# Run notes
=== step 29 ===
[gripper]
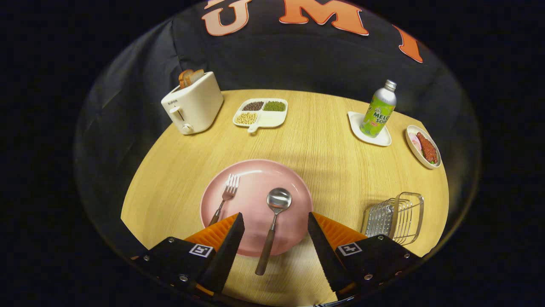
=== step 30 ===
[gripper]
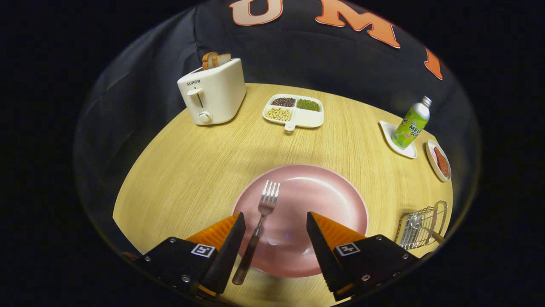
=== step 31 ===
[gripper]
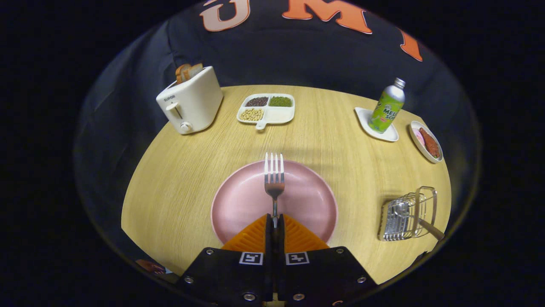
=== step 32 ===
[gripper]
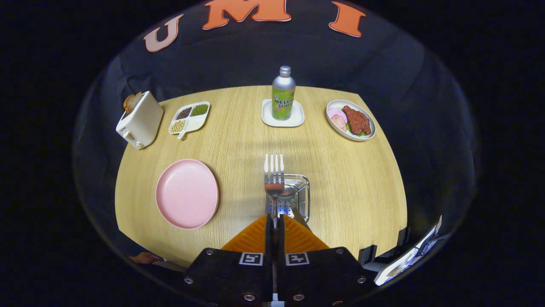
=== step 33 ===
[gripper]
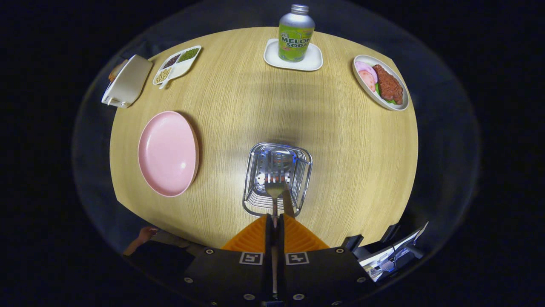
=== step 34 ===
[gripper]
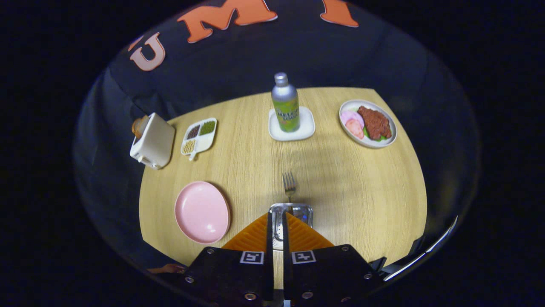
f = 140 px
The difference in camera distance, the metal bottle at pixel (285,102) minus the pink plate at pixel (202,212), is -5 cm.
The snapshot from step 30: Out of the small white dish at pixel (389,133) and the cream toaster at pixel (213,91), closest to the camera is the cream toaster.
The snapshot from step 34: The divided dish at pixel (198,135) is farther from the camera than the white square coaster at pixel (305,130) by 7 cm.
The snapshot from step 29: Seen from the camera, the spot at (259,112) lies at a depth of 41 cm.
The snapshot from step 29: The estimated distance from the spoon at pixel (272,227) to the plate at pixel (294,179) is 11 cm.
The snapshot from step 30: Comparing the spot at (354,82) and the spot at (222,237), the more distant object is the spot at (354,82).
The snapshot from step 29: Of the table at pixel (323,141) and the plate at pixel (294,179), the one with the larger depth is the table.
